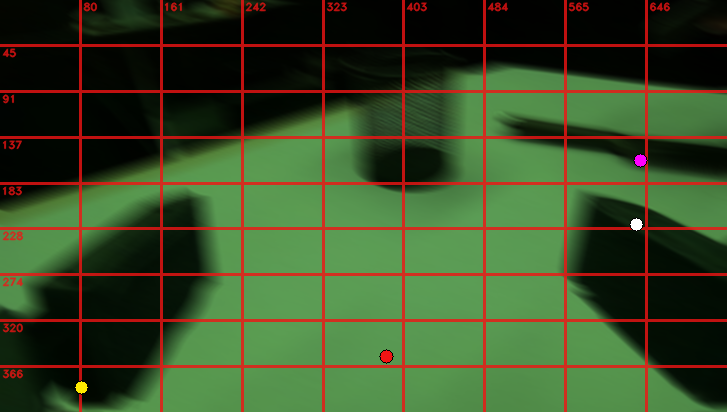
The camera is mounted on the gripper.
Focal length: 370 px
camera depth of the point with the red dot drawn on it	7 inches
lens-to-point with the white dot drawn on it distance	3 inches
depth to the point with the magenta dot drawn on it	13 inches
